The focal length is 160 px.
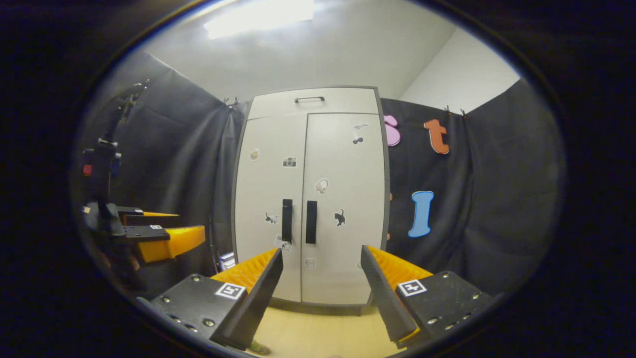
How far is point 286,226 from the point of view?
474mm

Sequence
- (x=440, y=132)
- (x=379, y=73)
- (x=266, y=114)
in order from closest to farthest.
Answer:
1. (x=266, y=114)
2. (x=440, y=132)
3. (x=379, y=73)

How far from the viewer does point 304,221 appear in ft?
1.570

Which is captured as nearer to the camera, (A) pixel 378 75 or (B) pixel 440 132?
(B) pixel 440 132

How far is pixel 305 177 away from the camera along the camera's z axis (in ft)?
1.654

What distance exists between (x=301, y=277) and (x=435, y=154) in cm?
104.3

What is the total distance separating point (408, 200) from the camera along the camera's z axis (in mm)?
816

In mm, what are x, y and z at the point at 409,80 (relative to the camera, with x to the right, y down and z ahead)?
(1392, -1738, 1734)

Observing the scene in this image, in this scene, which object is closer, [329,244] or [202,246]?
[329,244]

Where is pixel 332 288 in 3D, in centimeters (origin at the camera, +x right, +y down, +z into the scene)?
(4.9, 42.3, 43.0)

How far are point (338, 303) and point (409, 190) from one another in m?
0.752

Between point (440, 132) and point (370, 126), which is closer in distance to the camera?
point (370, 126)

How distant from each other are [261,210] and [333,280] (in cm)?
36.5

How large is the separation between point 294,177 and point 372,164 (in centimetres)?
25.2

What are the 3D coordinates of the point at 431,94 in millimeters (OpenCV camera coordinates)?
(1370, -1184, 1334)

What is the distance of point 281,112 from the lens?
566 mm

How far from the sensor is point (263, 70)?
68.84 inches

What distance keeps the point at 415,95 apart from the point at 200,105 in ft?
8.184

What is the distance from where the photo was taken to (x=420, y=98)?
1.594 meters

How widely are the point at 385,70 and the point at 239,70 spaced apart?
2.101 m

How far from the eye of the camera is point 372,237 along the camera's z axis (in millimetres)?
447

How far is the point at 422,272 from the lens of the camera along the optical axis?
3.07 inches

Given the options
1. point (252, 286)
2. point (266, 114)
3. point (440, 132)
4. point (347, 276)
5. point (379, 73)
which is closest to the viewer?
point (252, 286)
